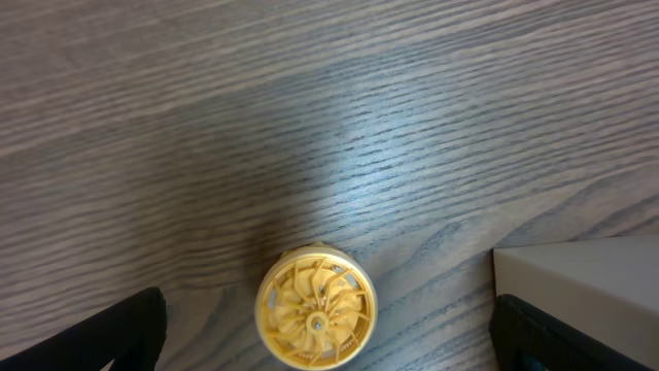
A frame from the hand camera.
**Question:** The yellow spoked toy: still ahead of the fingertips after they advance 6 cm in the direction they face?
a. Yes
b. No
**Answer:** b

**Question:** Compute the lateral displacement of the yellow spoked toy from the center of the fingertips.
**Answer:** Left by 0.5 cm

